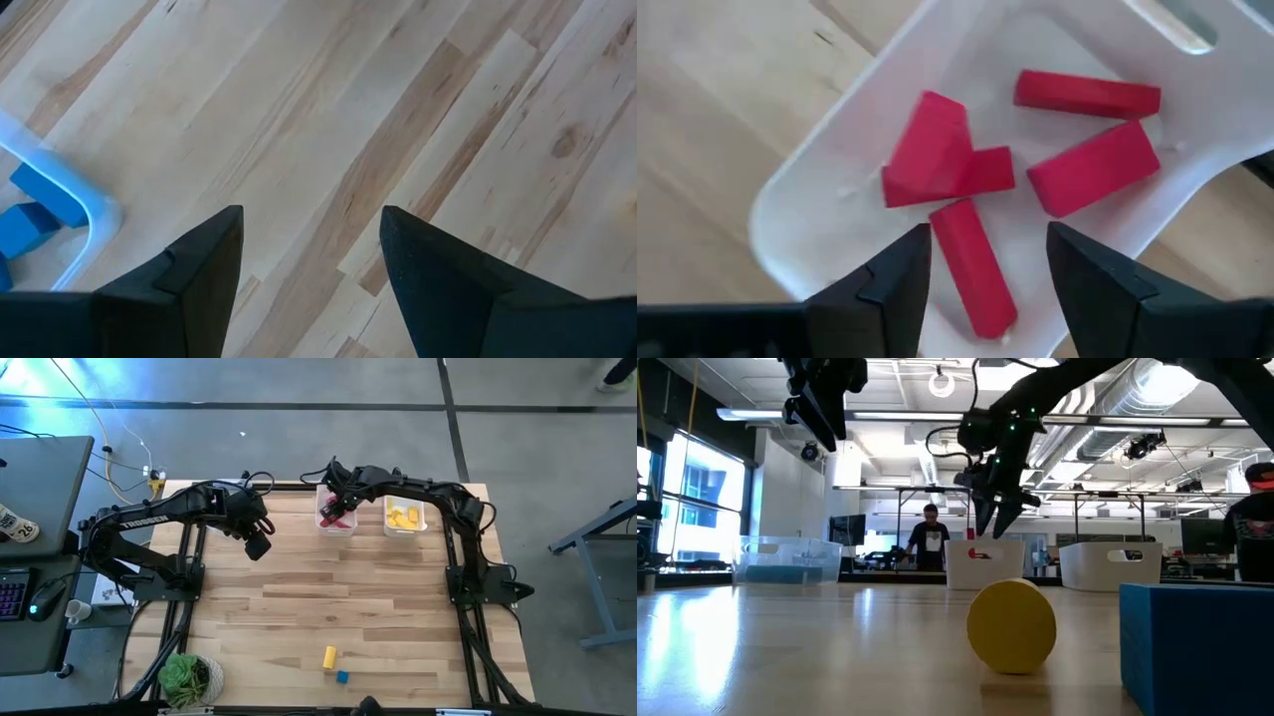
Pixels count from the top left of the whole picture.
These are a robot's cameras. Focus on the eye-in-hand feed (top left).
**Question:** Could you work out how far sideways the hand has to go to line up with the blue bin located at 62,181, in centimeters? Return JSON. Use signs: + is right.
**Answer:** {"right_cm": -16.2}

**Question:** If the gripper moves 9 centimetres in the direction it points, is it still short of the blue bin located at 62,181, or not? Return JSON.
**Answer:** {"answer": true}

